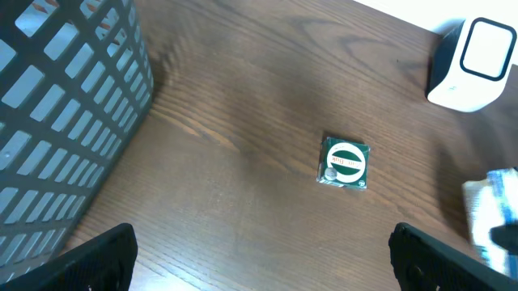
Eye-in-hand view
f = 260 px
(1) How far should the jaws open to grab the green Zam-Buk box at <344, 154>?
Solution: Roughly 6 centimetres.
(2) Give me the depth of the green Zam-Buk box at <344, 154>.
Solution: The camera is 37 centimetres from the green Zam-Buk box at <344, 154>.
